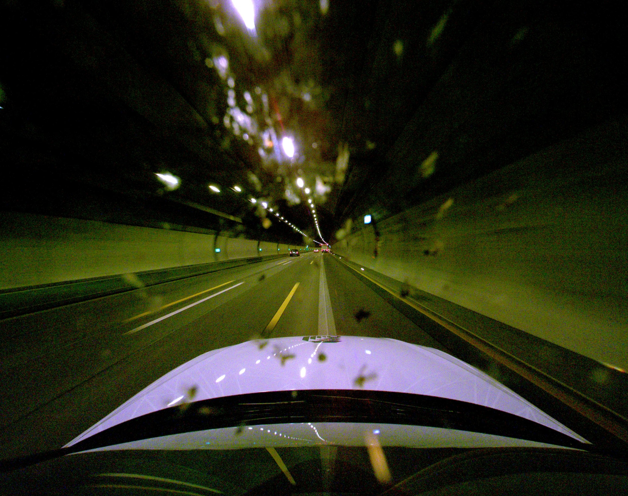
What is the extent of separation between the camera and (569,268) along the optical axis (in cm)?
346

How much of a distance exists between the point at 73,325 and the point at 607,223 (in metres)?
9.22

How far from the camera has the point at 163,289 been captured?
9201 millimetres

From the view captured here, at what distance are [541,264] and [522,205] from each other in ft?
3.67

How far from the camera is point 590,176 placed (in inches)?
125

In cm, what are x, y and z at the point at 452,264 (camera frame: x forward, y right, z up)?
(650, 372, -49)

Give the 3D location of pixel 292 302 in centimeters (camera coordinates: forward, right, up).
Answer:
(684, -77, -161)

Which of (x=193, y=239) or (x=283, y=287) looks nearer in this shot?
(x=283, y=287)

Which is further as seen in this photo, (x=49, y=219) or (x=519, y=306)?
(x=49, y=219)

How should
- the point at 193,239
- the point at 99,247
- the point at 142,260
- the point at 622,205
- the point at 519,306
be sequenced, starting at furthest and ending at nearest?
1. the point at 193,239
2. the point at 142,260
3. the point at 99,247
4. the point at 519,306
5. the point at 622,205

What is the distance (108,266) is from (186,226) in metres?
7.71

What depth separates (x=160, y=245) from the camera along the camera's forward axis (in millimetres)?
17813

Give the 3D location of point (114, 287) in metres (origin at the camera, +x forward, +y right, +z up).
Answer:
(8.18, -7.08, -1.42)

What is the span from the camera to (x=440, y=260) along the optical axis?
7173 millimetres

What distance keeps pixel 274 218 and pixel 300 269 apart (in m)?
27.4

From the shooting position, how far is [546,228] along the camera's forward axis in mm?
3863

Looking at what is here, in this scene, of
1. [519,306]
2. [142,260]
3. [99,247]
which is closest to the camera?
[519,306]

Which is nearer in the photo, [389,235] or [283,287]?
[283,287]

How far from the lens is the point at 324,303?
660cm

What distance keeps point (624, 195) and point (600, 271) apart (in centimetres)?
96

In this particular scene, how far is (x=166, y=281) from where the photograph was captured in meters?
10.9

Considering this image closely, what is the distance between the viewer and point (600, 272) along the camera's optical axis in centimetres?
308

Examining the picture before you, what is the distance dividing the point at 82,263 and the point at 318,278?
11998 mm
